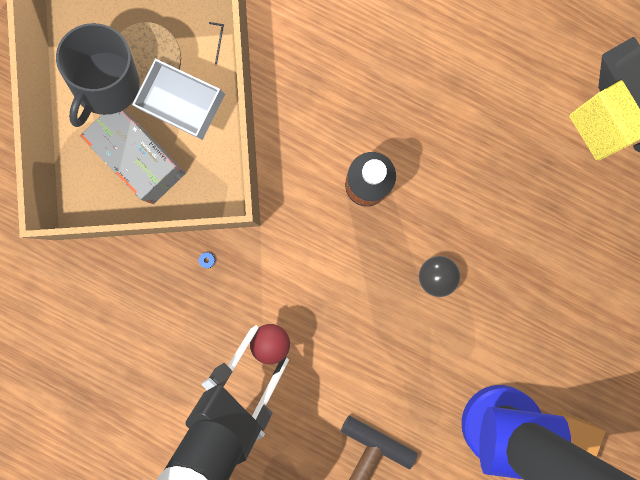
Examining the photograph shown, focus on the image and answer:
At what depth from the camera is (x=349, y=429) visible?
3.307ft

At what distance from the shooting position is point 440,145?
1047mm

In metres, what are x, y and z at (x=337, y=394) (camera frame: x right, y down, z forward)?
(0.025, 0.222, 1.036)

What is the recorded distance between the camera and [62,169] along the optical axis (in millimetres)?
1044

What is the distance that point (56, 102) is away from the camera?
1048 millimetres

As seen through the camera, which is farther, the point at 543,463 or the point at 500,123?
the point at 500,123

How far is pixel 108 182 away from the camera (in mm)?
1044

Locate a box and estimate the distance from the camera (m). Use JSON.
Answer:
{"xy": [133, 155], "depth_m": 0.969}

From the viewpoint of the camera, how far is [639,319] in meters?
1.04

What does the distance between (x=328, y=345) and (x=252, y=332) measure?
0.536ft

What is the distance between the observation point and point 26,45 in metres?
0.97

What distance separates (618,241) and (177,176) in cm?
64.1

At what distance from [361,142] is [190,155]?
9.81 inches

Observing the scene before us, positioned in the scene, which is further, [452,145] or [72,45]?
[452,145]

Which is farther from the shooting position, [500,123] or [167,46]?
[500,123]

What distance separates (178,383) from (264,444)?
15.2cm

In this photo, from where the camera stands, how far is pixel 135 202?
1.04 metres

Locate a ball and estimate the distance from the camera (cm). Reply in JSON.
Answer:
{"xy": [270, 344], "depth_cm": 91.0}

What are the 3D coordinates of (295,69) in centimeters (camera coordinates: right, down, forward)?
(-3.6, -24.9, 105.1)
